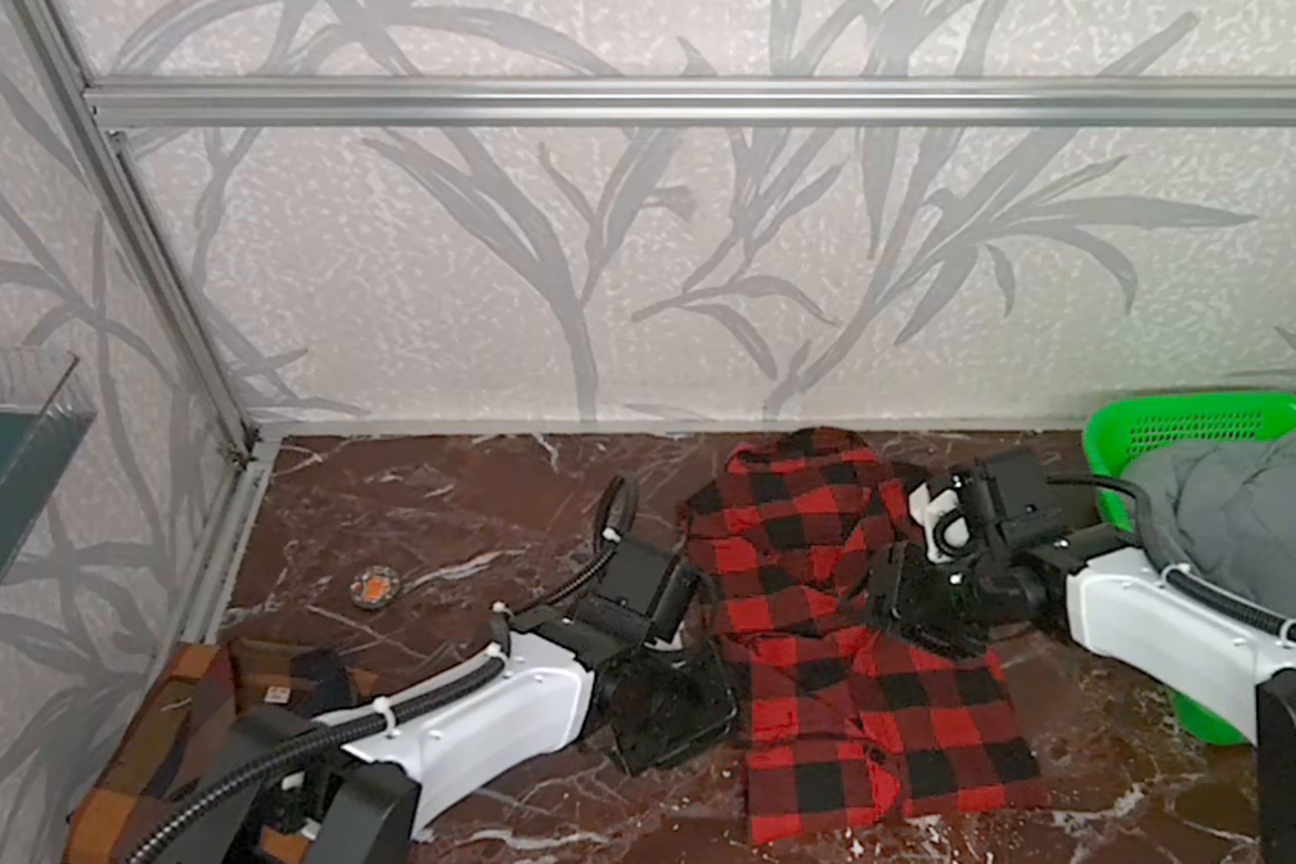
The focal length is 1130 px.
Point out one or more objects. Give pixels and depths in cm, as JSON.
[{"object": "small orange round object", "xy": [371, 587], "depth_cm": 110.6}]
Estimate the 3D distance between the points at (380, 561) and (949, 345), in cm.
63.8
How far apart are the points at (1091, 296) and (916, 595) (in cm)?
46.9
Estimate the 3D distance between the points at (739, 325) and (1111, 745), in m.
0.558
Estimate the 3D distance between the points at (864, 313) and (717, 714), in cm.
52.7
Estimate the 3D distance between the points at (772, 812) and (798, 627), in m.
0.183
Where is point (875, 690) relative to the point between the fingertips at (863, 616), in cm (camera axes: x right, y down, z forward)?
1.1, 6.4, 0.2
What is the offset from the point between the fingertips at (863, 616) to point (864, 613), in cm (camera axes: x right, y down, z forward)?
-0.8, -0.8, -7.8
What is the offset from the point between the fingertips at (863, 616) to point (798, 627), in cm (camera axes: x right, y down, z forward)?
-5.2, 1.5, 6.0
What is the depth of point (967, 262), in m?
1.142
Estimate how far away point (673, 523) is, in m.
1.163
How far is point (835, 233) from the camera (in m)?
1.108
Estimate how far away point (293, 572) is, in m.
1.131
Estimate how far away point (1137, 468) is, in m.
1.146
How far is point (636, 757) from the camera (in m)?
0.855
